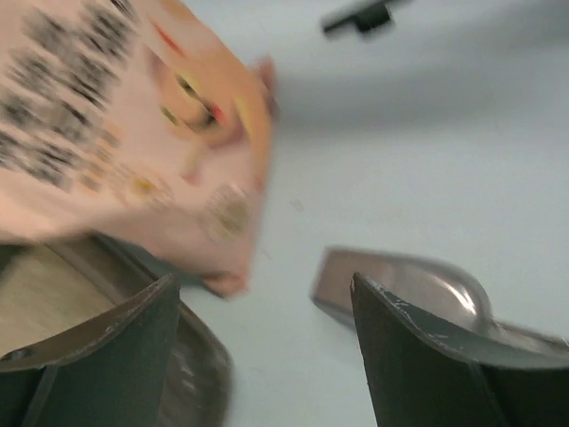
From the camera's view, which side of the gripper is the grey metal scoop at [435, 286] on, right or left?

right

Rotating the image by a half turn, which half holds the bag at [116, 122], right or left?

right

